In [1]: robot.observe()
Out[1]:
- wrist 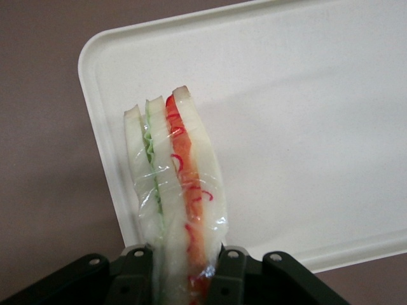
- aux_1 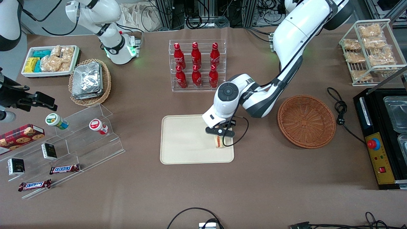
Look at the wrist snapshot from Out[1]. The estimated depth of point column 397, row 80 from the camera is 24.0cm.
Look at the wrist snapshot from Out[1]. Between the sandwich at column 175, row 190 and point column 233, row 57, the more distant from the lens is point column 233, row 57.
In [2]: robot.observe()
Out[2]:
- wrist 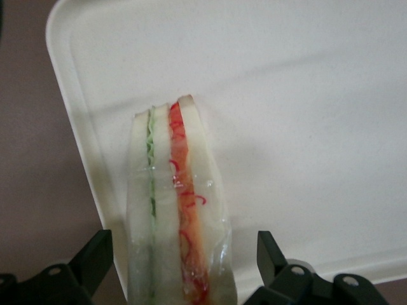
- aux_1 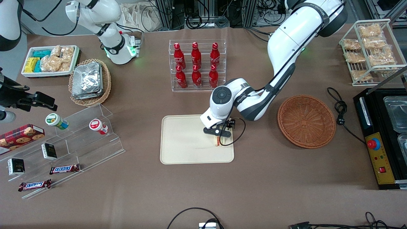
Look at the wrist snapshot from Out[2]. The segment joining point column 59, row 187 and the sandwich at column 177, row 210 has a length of 12.3cm.
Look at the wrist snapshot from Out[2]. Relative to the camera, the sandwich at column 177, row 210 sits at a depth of 14.0cm.
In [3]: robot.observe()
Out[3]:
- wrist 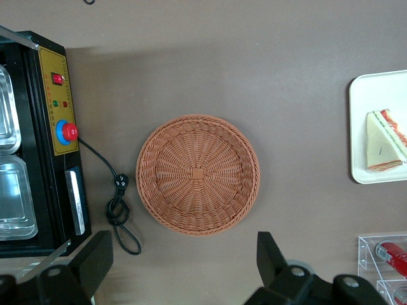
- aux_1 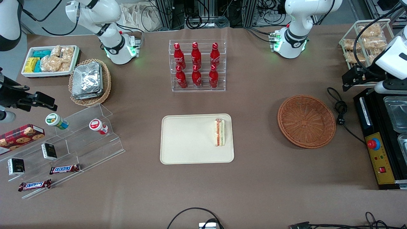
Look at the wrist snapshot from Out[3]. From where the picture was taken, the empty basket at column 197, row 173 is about 61.8cm away.
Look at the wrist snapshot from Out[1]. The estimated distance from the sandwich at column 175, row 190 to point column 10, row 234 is 21.5cm.
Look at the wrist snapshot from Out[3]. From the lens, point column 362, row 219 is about 63.6cm away.
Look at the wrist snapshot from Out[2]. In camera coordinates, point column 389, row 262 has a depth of 21.1cm.
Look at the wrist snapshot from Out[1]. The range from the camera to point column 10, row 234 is 24.4cm.
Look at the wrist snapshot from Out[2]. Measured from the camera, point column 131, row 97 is 18.9cm away.
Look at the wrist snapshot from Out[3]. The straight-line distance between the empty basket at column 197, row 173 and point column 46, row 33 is 50.6cm.
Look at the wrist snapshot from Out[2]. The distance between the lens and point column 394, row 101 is 19.1cm.
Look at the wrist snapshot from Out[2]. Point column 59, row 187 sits 20.3cm from the camera.
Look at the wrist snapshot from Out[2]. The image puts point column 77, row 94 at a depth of 18.7cm.
